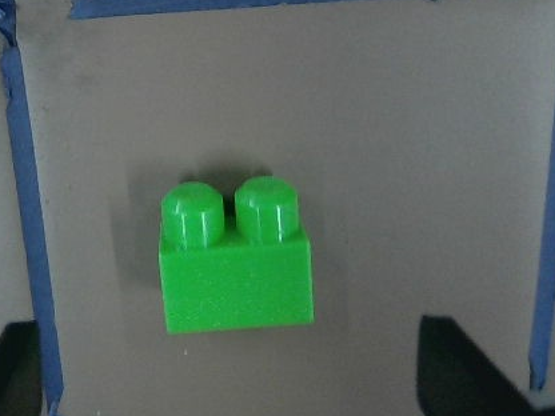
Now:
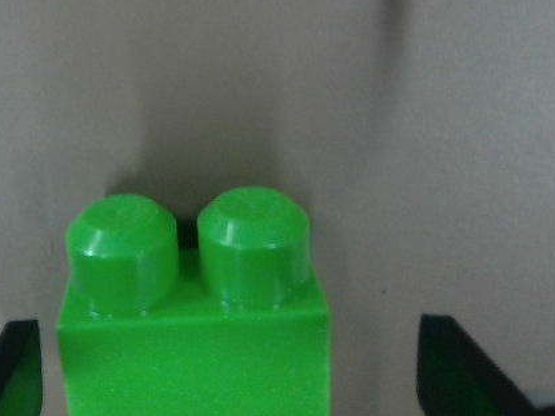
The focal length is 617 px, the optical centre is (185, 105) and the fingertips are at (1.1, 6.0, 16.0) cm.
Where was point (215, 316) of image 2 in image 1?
[246, 248]
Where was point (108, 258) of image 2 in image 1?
[186, 216]
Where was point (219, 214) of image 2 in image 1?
[246, 191]
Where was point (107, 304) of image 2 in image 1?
[185, 243]
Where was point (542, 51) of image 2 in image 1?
[428, 97]
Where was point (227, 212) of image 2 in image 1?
[251, 190]
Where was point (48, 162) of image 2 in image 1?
[147, 165]
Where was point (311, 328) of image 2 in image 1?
[301, 254]
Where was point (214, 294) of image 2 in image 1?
[245, 235]
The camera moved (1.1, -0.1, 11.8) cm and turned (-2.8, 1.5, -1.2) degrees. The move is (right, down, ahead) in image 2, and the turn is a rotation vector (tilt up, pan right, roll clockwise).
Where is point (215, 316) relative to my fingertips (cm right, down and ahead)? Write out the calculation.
Same point in image 1: (246, 248)
Lens distortion: small
With the camera's turn undone = (246, 248) rotated by (2.8, -1.5, 1.2) degrees = (227, 217)
Disparity in y = 217 - 316 = -99 px
Pixels from centre = 217 - 105 = 112 px
Depth = (focal length × move down - pixels from centre × move ahead) / disparity = (617 × (-0.1) - 112 × 11.8) / (-99) = (-61.7 - 1321.6) / (-99) = -1383.3 / (-99) = 14.0 cm
Right of the camera = (x - centre x) × depth / focal length = (215 - 185) × 14.0 / 617 = 0.7 cm
Down from the camera = (y - centre y) × depth / focal length = (316 - 105) × 14.0 / 617 = 4.8 cm
Offset = (right, down, depth) - fingertips = (0.7, 4.8, 14.0) - (1.1, 6.0, 16.0) = (-0.4, -1.2, -2.0) cm
Between the fingers? maybe
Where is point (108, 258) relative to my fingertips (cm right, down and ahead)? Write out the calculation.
Same point in image 1: (186, 216)
Lens distortion: small
With the camera's turn undone = (186, 216) rotated by (2.8, -1.5, 1.2) degrees = (168, 185)
Disparity in y = 185 - 258 = -73 px
Pixels from centre = 185 - 105 = 80 px
Depth = (focal length × move down - pixels from centre × move ahead) / disparity = (617 × (-0.1) - 80 × 11.8) / (-73) = (-61.7 - 944) / (-73) = -1005.7 / (-73) = 13.8 cm
Right of the camera = (x - centre x) × depth / focal length = (108 - 185) × 13.8 / 617 = -1.7 cm
Down from the camera = (y - centre y) × depth / focal length = (258 - 105) × 13.8 / 617 = 3.4 cm
Offset = (right, down, depth) - fingertips = (-1.7, 3.4, 13.8) - (1.1, 6.0, 16.0) = (-2.8, -2.6, -2.2) cm
Between the fingers? no
